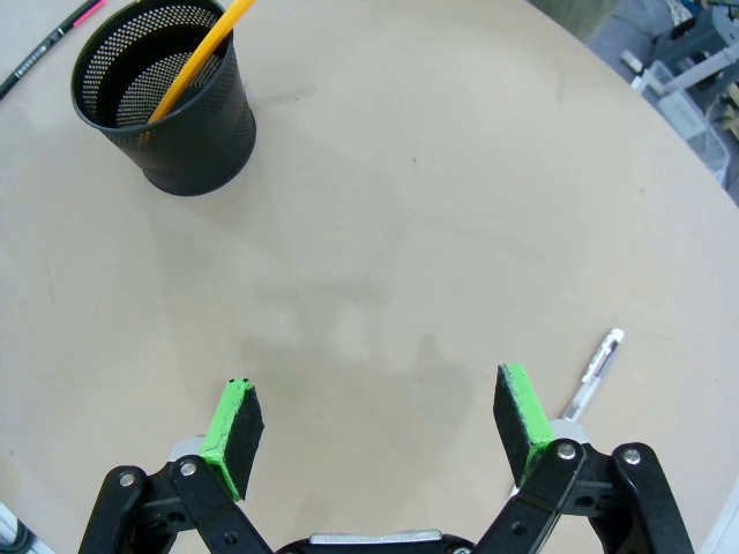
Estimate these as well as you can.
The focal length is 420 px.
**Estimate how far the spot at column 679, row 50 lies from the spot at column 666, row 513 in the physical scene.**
197.5 centimetres

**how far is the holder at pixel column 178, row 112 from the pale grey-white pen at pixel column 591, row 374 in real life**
29.5 centimetres

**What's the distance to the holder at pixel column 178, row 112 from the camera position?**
15.0 centimetres

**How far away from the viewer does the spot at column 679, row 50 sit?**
120.8 centimetres

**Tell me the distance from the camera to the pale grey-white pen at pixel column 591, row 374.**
26.5 centimetres

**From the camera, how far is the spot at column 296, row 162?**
25.1 centimetres

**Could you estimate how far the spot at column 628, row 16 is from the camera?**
136.3 centimetres

